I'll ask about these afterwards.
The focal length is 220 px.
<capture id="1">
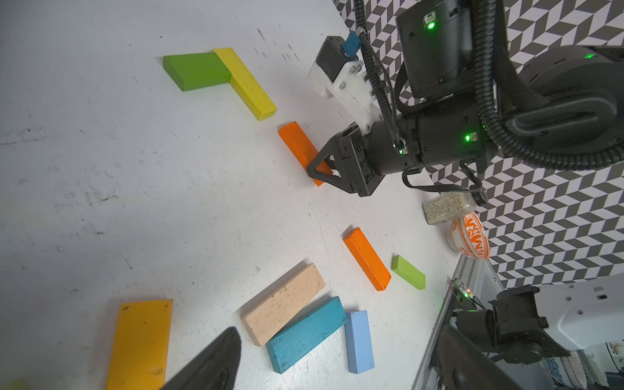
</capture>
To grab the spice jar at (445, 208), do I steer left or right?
right

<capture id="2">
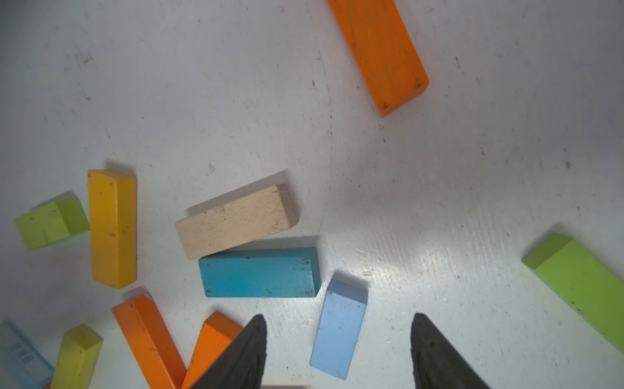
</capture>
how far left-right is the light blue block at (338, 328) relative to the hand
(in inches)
right 0.2

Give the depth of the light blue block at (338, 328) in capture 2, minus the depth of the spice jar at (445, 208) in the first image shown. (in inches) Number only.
-12.0

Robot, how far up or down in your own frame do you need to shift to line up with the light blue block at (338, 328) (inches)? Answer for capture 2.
down 1.8

